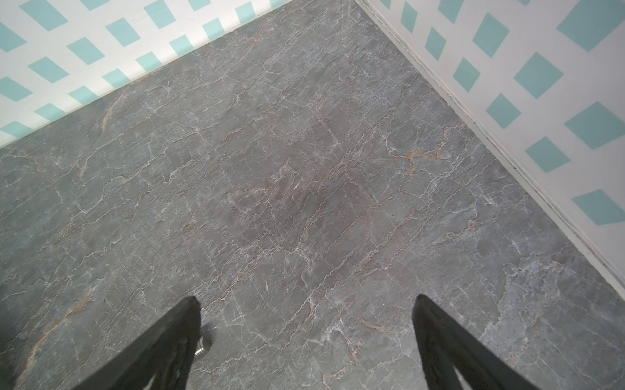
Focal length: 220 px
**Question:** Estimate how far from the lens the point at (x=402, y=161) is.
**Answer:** 24.0cm.

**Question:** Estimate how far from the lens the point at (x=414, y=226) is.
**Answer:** 21.9cm.

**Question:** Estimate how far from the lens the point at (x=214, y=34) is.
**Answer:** 36.6cm.

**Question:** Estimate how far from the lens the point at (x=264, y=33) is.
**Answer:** 32.6cm.

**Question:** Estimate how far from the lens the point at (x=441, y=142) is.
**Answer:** 24.1cm.

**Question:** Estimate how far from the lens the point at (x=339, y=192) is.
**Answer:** 23.8cm.

